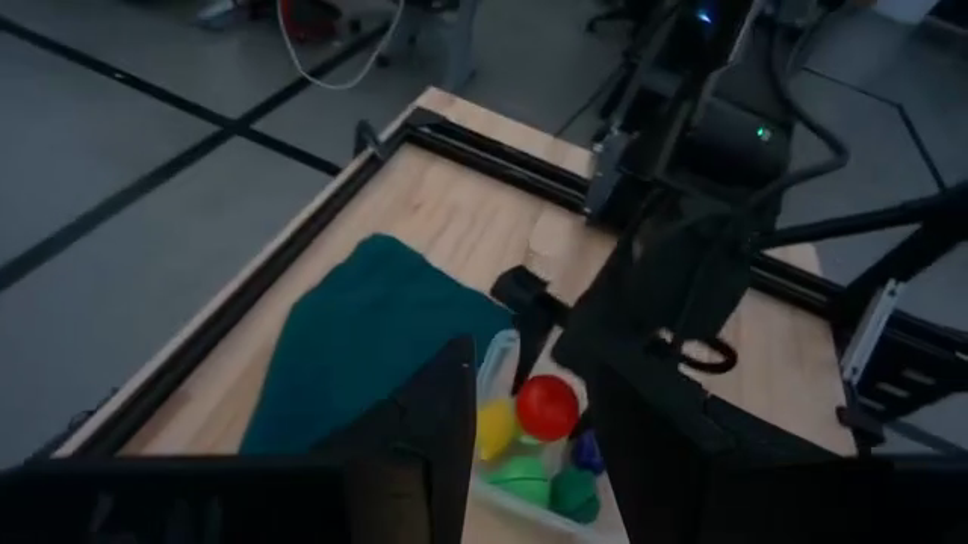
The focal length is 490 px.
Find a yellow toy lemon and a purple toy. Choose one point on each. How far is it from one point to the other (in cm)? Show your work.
Yellow toy lemon: at (495, 414), depth ≈ 47.7 cm
Purple toy: at (586, 455), depth ≈ 48.2 cm
Difference in the image plane ≈ 9.9 cm
Depth difference = 48.2 − 47.7 = 0.5 cm
Distance = √(difference in the image plane² + depth difference²) = √(9.9² + 0.5²) = 9.9 cm
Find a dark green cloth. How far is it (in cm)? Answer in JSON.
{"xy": [384, 310], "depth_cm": 56.7}
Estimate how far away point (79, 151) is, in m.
1.732
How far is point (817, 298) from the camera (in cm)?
75.5
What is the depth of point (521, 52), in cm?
314.5
